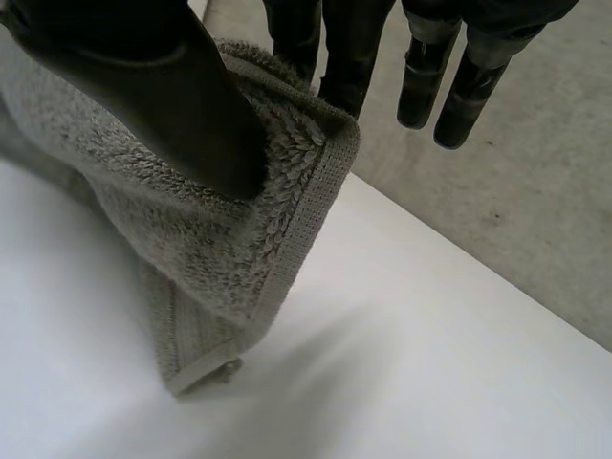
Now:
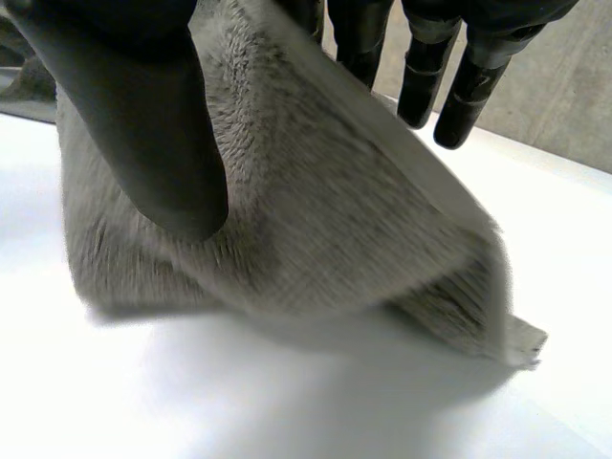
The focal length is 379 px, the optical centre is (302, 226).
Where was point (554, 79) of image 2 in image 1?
[394, 136]
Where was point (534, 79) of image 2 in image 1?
[380, 132]
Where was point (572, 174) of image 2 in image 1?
[389, 218]
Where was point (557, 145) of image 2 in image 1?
[390, 190]
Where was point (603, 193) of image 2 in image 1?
[402, 238]
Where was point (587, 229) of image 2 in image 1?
[368, 270]
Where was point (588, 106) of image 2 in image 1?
[413, 164]
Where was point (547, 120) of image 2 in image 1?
[386, 168]
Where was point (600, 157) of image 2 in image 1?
[416, 206]
